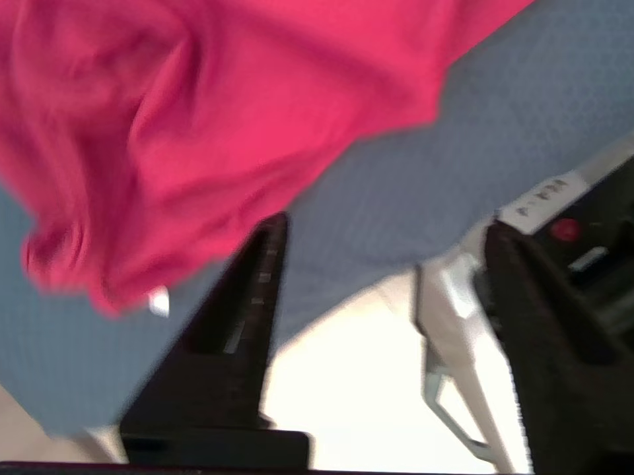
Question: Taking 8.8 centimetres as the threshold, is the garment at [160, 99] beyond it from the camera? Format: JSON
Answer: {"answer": true}

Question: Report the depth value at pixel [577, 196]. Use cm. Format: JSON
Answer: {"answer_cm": 48.1}

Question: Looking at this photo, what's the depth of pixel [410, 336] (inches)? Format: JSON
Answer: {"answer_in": 32.8}

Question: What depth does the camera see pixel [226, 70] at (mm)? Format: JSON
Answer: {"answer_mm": 186}

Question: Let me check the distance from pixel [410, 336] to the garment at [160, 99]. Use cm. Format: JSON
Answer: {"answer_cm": 74.0}

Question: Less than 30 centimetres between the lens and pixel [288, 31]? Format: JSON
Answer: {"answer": true}

